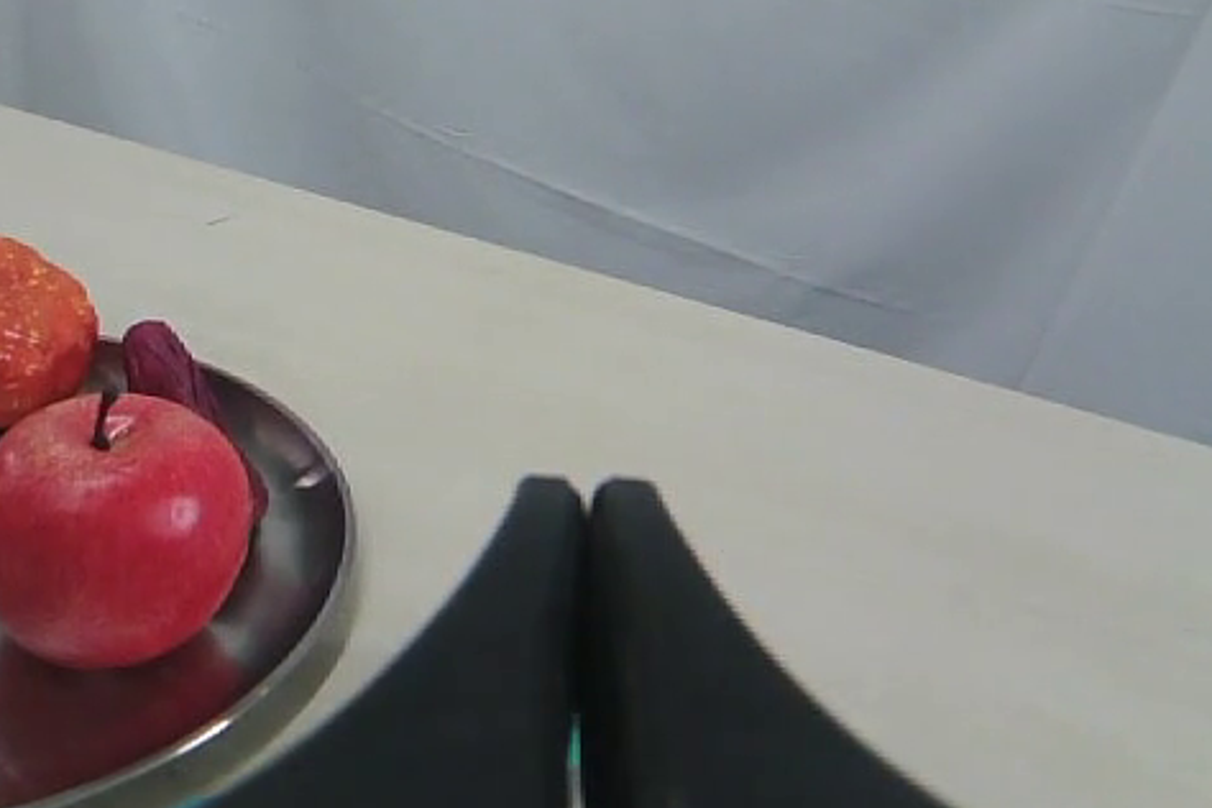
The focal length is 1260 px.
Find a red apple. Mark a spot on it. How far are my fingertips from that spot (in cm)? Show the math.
Where the fingertips would meet: pixel (574, 606), depth: about 12.0 cm
Red apple: pixel (108, 520), depth: about 36.0 cm
Forward = object depth - fingertip depth = 36.0 - 12.0 = 24.0 cm
Right of the fingertips: about -12.9 cm
Down from the fingertips: about 4.2 cm
Total distance = sqrt(forward^2 + right^2 + down^2) = sqrt(24.0^2 + (-12.9)^2 + 4.2^2) = 27.6 cm
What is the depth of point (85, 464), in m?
0.37
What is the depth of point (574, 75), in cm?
107.2
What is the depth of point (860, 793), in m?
0.07
